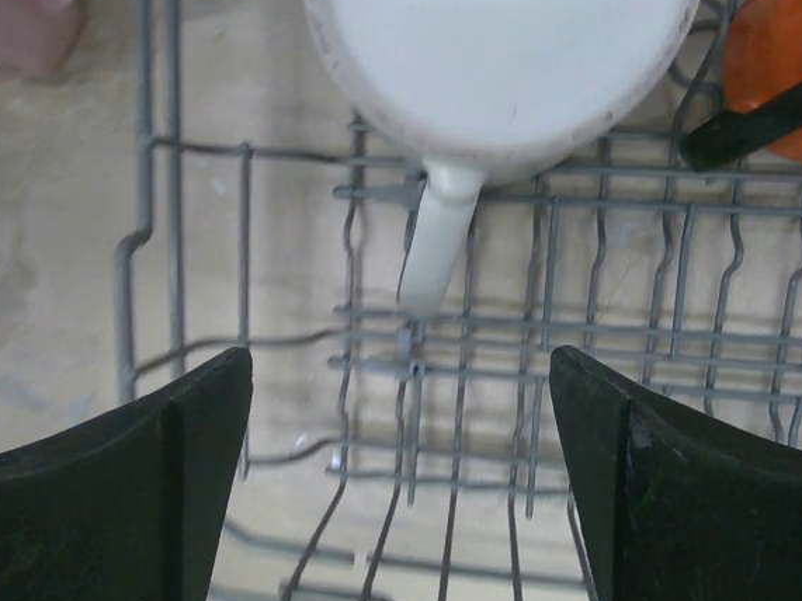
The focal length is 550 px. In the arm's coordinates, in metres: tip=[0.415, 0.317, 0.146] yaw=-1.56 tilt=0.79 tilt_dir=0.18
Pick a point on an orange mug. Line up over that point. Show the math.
Orange mug: at (783, 68)
Spot straight below the gripper: (445, 304)
Offset right in the picture ≈ 0.122 m
Offset up in the picture ≈ 0.090 m
Picture right, in the arm's axes = (cos(yaw), sin(yaw)) = (cos(-1.56), sin(-1.56)) = (0.011, -1.000)
Picture up, in the arm's axes = (-sin(yaw), cos(yaw)) = (1.000, 0.011)
Move = offset right × picture right + offset up × picture up = 0.122 × (0.011, -1.000) + 0.090 × (1.000, 0.011) = (0.091, -0.121) m
Target = tip + move = (0.415, 0.317) + (0.091, -0.121) = (0.506, 0.196) m
Length of the move = √(0.091² + (-0.121)²) = 0.151 m
Lined up before the move (within 0.02 m)? 0.151 ≥ 0.02, so no
